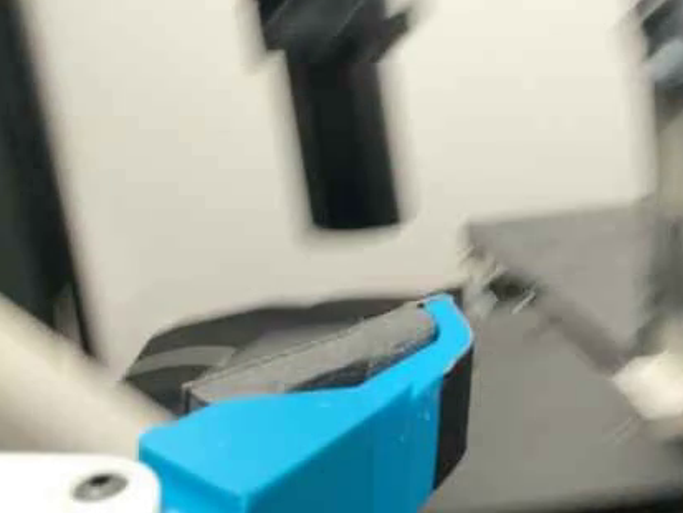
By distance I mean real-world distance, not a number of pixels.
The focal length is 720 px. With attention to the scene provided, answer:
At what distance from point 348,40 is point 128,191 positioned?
1.716ft

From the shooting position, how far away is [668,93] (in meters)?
0.251

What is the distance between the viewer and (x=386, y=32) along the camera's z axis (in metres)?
0.242

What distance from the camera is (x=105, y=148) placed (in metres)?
0.707

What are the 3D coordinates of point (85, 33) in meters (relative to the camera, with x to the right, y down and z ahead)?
(-0.241, -0.210, 0.684)

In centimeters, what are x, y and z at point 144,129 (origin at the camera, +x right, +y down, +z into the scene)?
(-19.0, -12.3, 70.2)

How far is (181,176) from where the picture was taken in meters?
0.710

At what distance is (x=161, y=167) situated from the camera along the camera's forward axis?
709mm

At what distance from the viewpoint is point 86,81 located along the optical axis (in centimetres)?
69.4

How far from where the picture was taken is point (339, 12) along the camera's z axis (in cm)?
23.4

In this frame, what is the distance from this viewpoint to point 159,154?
706 millimetres

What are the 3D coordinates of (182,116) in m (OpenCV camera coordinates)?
(-0.153, -0.135, 0.697)

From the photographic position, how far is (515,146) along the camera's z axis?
2.241ft
